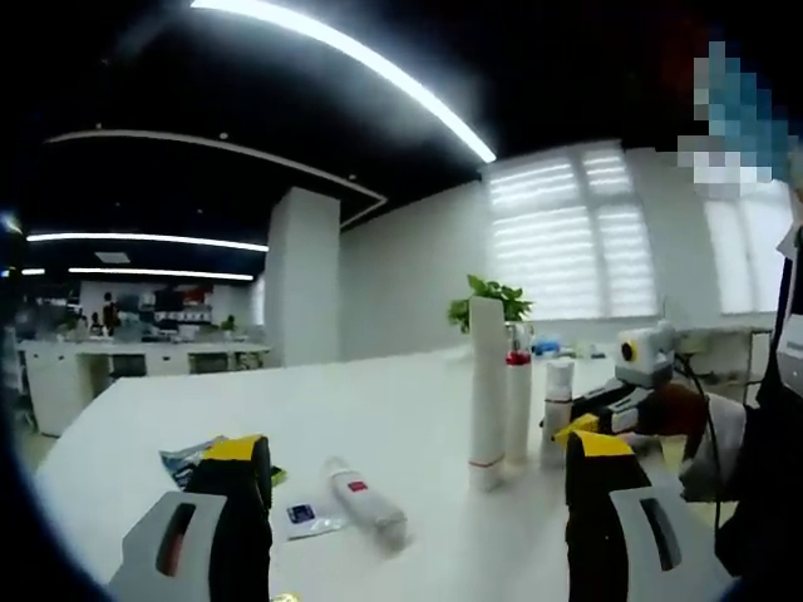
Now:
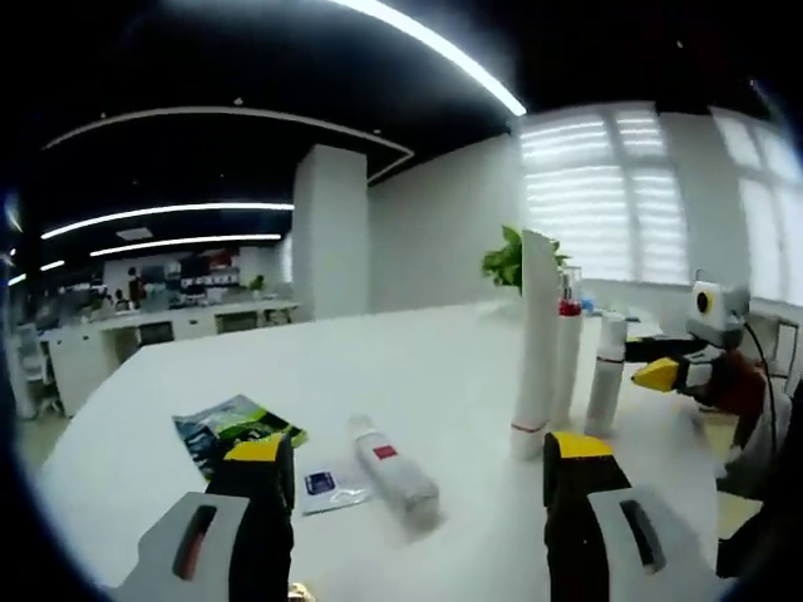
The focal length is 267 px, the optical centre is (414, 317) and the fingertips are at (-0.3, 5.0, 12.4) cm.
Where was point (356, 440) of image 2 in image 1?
[332, 478]
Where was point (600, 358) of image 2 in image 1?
[548, 399]
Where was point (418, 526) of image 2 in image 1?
[389, 547]
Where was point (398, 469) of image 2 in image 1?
[369, 499]
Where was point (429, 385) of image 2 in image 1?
[397, 430]
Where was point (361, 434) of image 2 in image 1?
[337, 472]
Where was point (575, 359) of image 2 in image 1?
[528, 400]
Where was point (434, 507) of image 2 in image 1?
[402, 530]
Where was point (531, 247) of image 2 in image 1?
[479, 309]
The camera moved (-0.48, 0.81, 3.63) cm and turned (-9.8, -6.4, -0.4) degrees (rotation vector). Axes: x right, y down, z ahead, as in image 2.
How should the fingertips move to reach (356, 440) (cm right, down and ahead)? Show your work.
Same point in image 1: (332, 478)
Lens distortion: too large to triangulate
Estimated depth ≈ 20.2 cm
Right of the camera ≈ -4.8 cm
Down from the camera ≈ 10.3 cm
Offset = (right, down, depth) - fingertips = (-4.8, 10.3, 20.2) - (-0.3, 5.0, 12.4) = (-4.5, 5.3, 7.8) cm
Between the fingers? no
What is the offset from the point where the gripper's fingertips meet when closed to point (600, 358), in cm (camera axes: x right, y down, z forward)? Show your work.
Same point in image 1: (548, 399)
Lens distortion: too large to triangulate
Estimated depth ≈ 20.3 cm
Right of the camera ≈ 17.4 cm
Down from the camera ≈ 3.8 cm
Offset = (right, down, depth) - fingertips = (17.4, 3.8, 20.3) - (-0.3, 5.0, 12.4) = (17.7, -1.2, 7.9) cm
Between the fingers? no
